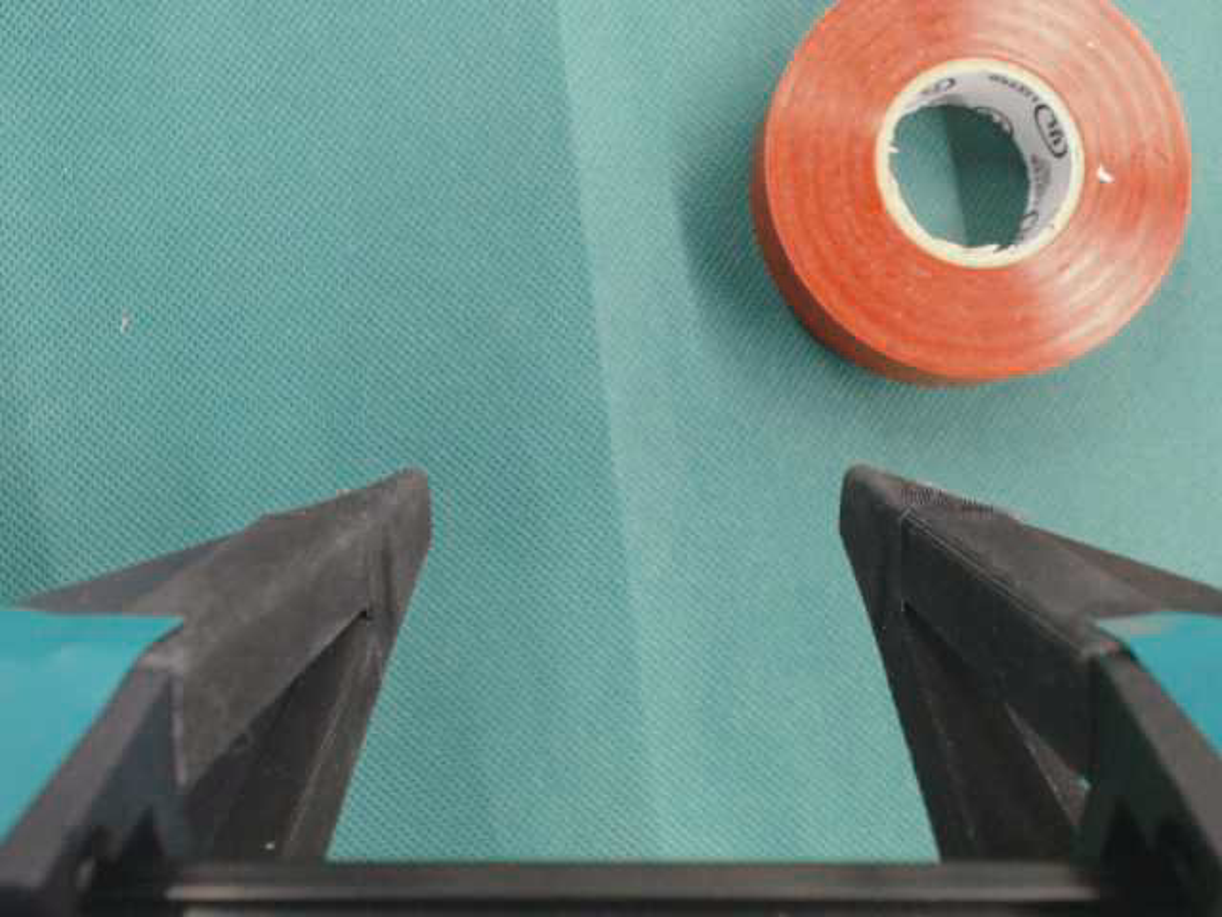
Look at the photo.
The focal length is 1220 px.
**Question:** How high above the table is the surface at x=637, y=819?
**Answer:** Around 0 centimeters

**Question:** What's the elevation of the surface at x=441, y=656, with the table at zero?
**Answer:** Around 0 centimeters

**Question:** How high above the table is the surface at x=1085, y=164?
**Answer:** Around 2 centimeters

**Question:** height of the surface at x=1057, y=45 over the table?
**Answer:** Around 2 centimeters

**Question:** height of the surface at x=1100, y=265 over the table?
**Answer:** Around 2 centimeters

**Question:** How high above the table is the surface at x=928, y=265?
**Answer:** Around 2 centimeters

